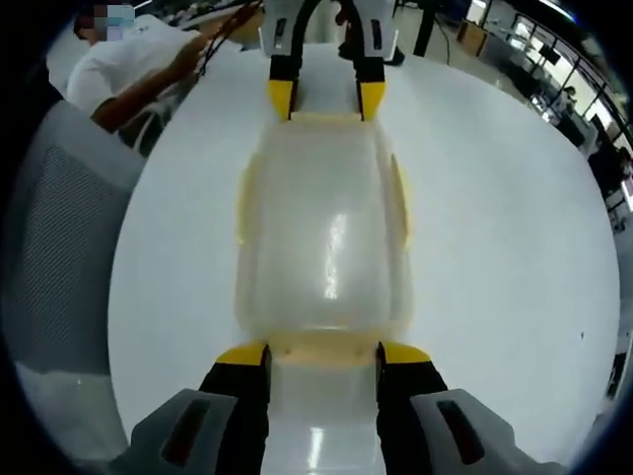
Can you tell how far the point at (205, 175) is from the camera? 16.5cm
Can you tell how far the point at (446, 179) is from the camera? 15.8cm
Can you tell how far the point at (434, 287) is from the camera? 12.9cm
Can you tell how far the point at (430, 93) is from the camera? 20.7cm
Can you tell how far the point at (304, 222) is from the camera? 14.6cm
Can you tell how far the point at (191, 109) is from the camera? 20.5cm
